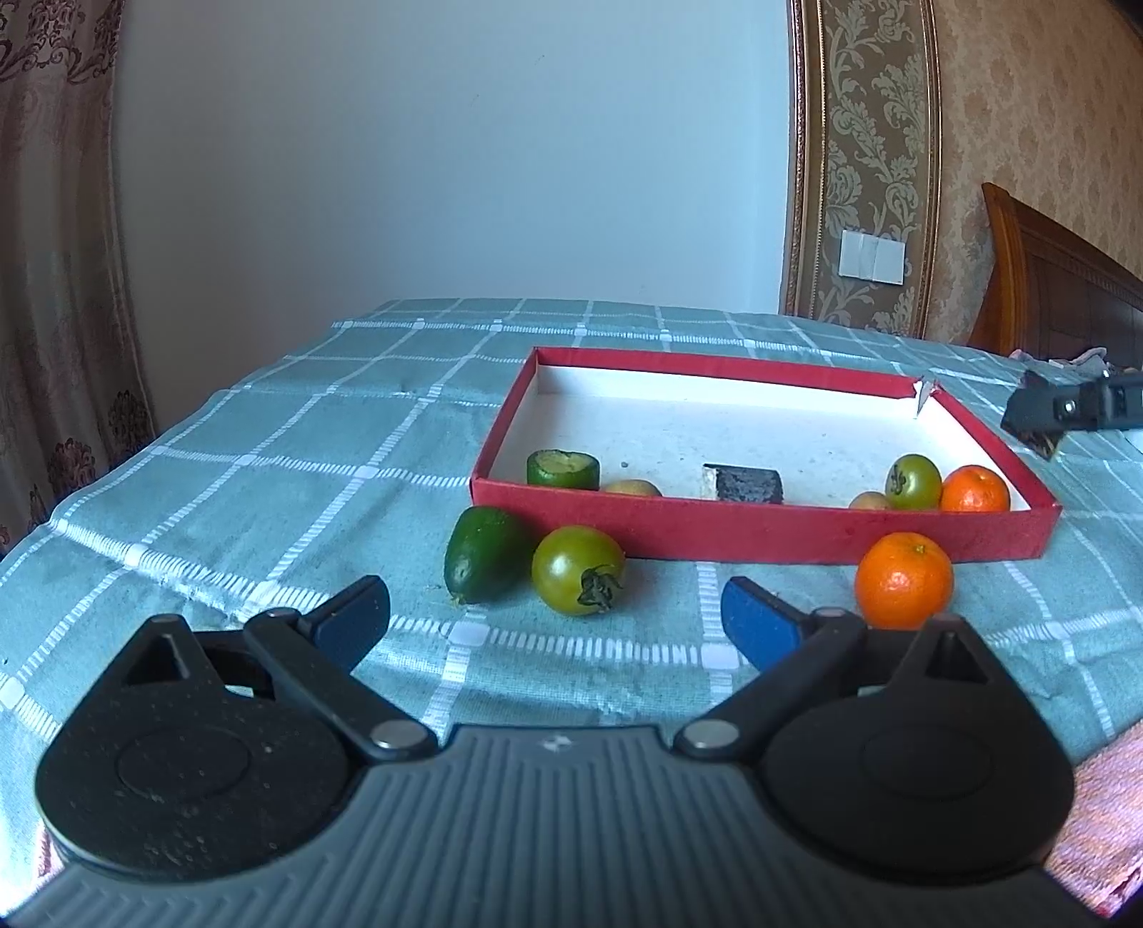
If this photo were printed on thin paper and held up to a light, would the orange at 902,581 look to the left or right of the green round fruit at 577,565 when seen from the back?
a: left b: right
a
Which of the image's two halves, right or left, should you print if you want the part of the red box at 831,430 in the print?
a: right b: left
a
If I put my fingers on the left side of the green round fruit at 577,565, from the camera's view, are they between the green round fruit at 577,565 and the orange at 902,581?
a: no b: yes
a
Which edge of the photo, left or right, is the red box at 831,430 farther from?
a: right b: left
b
